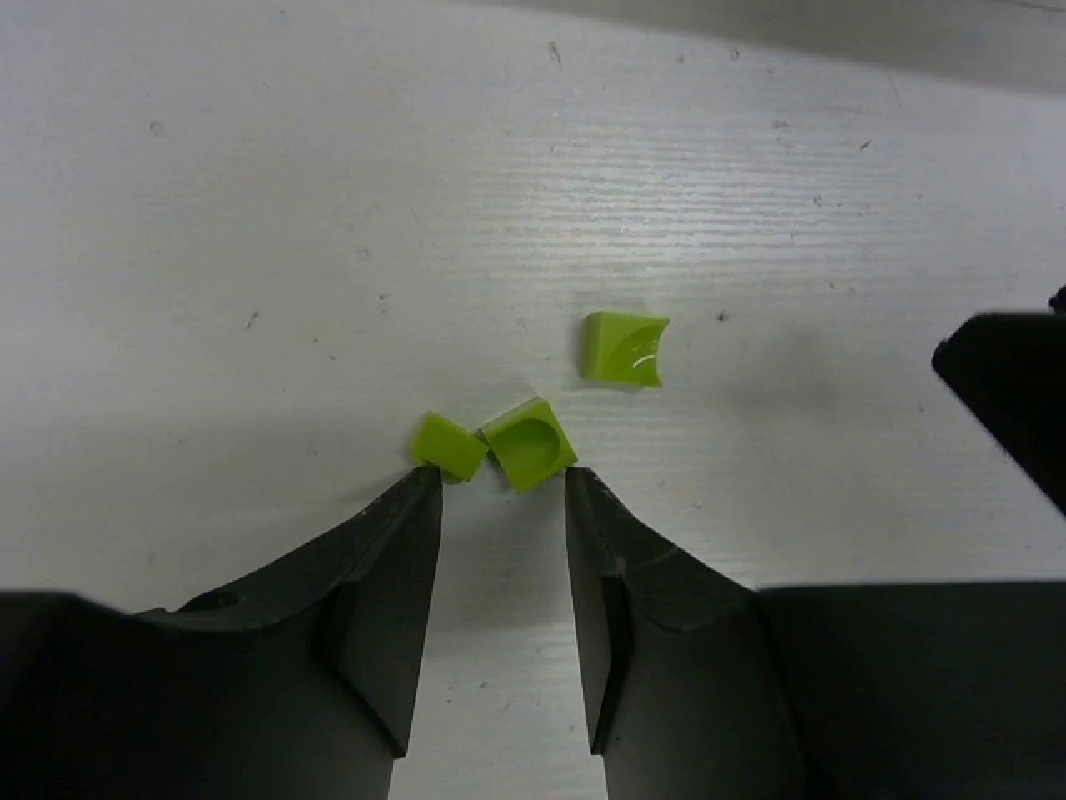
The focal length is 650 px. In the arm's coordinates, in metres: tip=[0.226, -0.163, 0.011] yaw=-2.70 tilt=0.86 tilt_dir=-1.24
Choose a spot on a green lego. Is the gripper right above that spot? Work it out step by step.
Green lego: at (445, 445)
Going straight down, the gripper lands at: (511, 480)
Offset right in the picture ≈ -0.015 m
Offset up in the picture ≈ 0.008 m
Picture right, in the arm's axes = (cos(yaw), sin(yaw)) = (cos(-2.70), sin(-2.70)) = (-0.904, -0.427)
Picture up, in the arm's axes = (-sin(yaw), cos(yaw)) = (0.427, -0.904)
Move = offset right × picture right + offset up × picture up = -0.015 × (-0.904, -0.427) + 0.008 × (0.427, -0.904) = (0.017, -0.001) m
Goal = tip + move = (0.226, -0.163) + (0.017, -0.001) = (0.243, -0.164) m
Distance to move = √(0.017² + (-0.001)²) = 0.017 m
Lined up (within 0.02 m)? 0.017 < 0.02, so yes
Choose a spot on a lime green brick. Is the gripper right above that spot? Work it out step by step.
Lime green brick: at (620, 340)
Going straight down, the gripper lands at: (511, 480)
Offset right in the picture ≈ 0.025 m
Offset up in the picture ≈ 0.031 m
Picture right, in the arm's axes = (cos(yaw), sin(yaw)) = (cos(-2.70), sin(-2.70)) = (-0.904, -0.427)
Picture up, in the arm's axes = (-sin(yaw), cos(yaw)) = (0.427, -0.904)
Move = offset right × picture right + offset up × picture up = 0.025 × (-0.904, -0.427) + 0.031 × (0.427, -0.904) = (-0.009, -0.039) m
Goal = tip + move = (0.226, -0.163) + (-0.009, -0.039) = (0.217, -0.202) m
Distance to move = √((-0.009)² + (-0.039)²) = 0.040 m
Lined up (within 0.02 m)? 0.040 ≥ 0.02, so no
